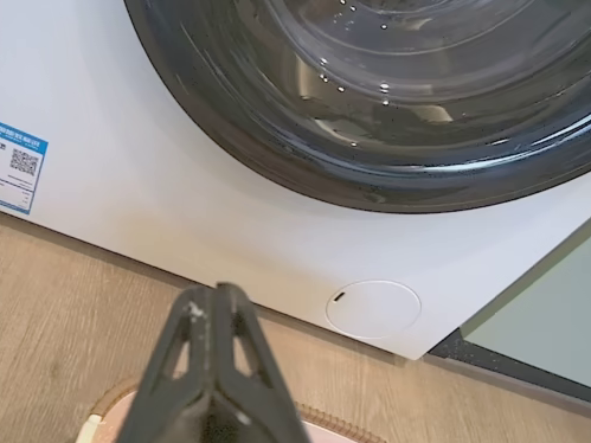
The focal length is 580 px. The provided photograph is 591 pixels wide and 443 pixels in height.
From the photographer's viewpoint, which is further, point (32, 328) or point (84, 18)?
point (32, 328)

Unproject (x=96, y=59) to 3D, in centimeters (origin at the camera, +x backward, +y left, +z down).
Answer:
(-50.3, 17.8, -14.5)

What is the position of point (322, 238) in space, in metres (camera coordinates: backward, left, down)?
(-0.649, -0.028, 0.019)

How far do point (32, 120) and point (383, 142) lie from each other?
1.106ft

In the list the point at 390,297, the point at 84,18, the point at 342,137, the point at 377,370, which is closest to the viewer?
the point at 84,18

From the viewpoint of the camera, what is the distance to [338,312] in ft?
2.426

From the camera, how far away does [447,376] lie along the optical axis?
871 millimetres

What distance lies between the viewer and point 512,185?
553 millimetres

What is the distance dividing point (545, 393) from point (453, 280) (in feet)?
1.328

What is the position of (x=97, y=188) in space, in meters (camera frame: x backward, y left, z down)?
(-0.605, 0.213, -0.035)

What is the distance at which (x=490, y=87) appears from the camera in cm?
52.3

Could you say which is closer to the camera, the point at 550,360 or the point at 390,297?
the point at 390,297

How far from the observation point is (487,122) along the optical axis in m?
0.530

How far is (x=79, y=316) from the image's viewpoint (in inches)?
24.44

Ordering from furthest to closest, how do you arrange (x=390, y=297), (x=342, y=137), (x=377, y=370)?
(x=377, y=370) > (x=390, y=297) > (x=342, y=137)

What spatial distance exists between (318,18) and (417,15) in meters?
0.084

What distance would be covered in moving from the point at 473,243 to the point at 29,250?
0.502 m

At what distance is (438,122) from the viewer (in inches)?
21.02

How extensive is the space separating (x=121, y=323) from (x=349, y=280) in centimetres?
27.1

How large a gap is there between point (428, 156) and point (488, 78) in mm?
82

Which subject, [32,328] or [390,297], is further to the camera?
[390,297]

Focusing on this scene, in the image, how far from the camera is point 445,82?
52.9cm

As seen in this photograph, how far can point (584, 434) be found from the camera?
943 millimetres
